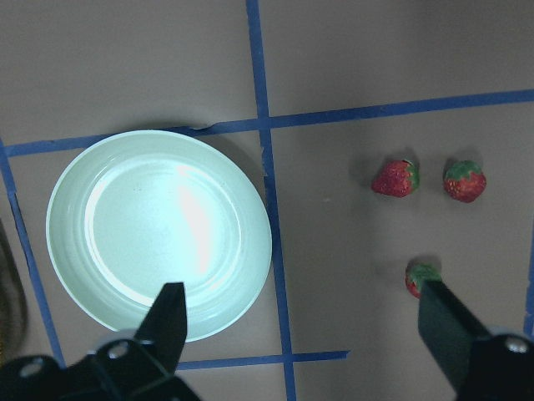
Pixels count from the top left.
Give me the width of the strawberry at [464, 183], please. About 3.2 centimetres.
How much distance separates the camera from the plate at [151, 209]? About 35.0 centimetres.
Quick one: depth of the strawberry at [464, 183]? About 31.5 centimetres.
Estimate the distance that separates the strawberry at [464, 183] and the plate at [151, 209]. About 26.6 centimetres.
